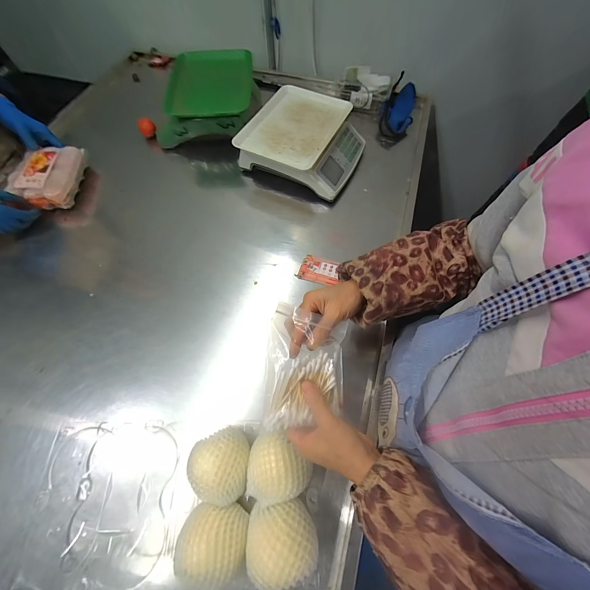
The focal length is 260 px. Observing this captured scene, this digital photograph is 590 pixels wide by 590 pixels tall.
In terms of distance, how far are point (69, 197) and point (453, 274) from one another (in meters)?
0.840

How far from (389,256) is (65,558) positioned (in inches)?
24.14

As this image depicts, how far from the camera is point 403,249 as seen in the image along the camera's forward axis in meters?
0.355

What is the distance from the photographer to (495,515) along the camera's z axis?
0.170m

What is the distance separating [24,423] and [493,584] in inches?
26.34

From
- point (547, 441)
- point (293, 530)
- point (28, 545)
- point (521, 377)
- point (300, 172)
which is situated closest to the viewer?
point (547, 441)

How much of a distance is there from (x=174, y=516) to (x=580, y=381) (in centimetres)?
46.4

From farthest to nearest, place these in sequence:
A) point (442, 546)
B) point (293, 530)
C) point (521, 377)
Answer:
point (293, 530), point (442, 546), point (521, 377)

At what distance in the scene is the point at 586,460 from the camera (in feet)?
0.450

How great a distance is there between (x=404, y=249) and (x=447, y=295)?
97mm

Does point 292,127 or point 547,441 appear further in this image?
point 292,127

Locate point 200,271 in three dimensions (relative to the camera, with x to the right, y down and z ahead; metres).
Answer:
(-0.214, -0.052, 0.576)

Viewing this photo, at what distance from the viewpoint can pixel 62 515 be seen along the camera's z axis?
0.380 meters

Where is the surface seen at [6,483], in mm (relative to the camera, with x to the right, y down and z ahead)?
(-467, 305, 413)

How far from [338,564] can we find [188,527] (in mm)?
223

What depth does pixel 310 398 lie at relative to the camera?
29.2 cm

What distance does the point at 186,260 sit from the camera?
0.587 m

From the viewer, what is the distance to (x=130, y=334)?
50.6 cm

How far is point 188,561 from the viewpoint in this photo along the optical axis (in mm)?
306

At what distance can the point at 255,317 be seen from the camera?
52.4 cm

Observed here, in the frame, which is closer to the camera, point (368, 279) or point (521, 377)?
point (521, 377)

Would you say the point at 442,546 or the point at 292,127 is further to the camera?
the point at 292,127

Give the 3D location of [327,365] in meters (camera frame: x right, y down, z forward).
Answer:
(0.039, 0.085, 0.308)
